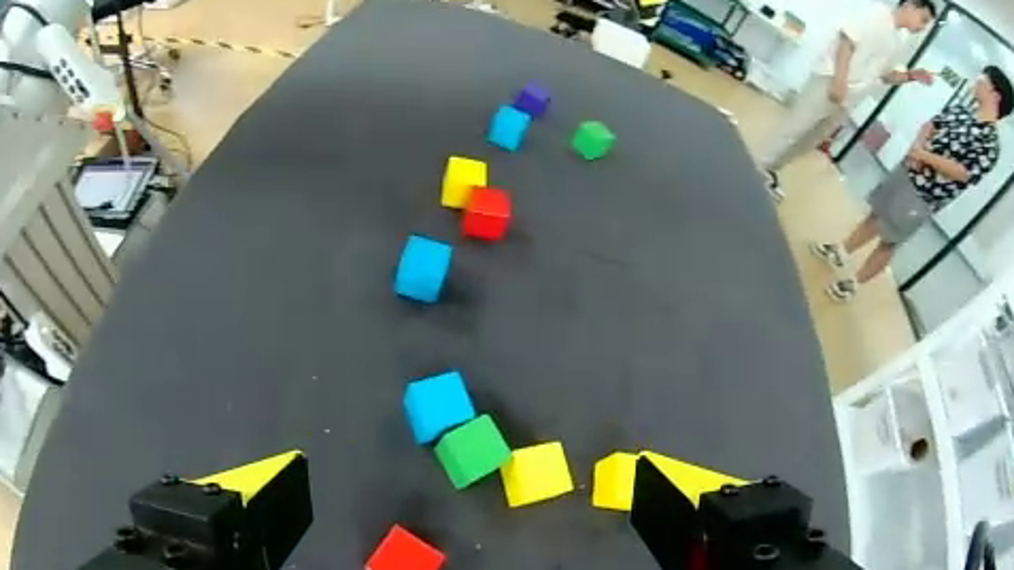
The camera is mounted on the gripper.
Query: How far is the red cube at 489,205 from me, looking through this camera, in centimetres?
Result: The depth is 34 centimetres.
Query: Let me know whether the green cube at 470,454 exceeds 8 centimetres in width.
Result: No
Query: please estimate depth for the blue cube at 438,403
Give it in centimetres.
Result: Estimated at 24 centimetres.
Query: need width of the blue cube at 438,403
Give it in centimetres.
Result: My estimate is 4 centimetres.
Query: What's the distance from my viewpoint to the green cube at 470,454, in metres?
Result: Somewhere near 0.23 metres.
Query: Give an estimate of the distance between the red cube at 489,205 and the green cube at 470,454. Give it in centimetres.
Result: That's roughly 19 centimetres.
